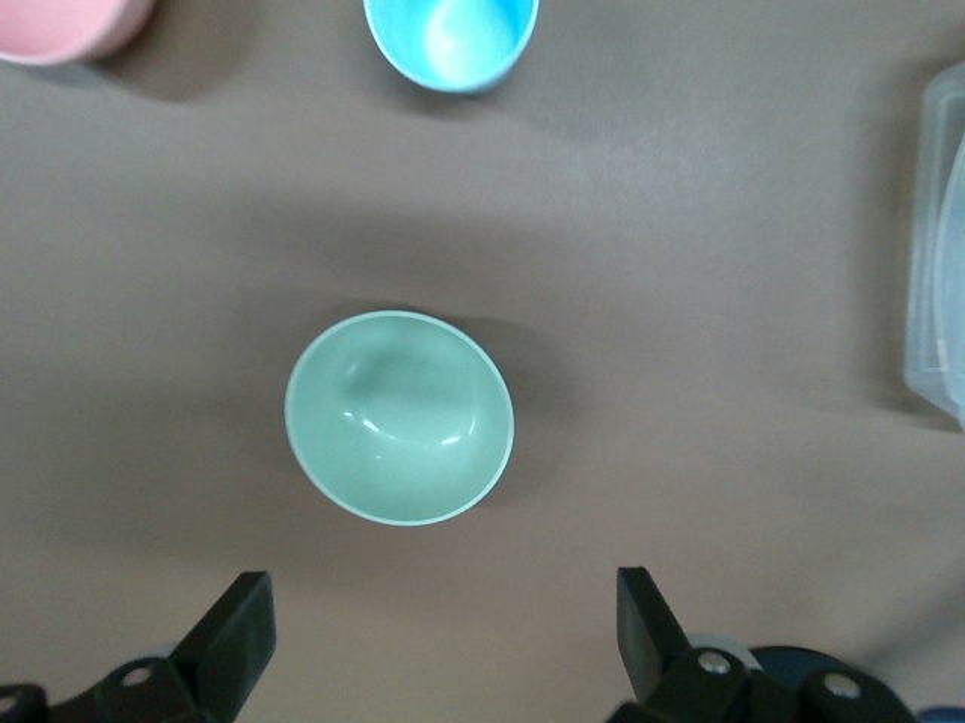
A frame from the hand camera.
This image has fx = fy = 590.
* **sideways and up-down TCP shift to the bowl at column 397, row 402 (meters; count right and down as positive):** [-0.046, -0.007]
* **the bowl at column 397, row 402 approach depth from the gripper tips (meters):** 0.229
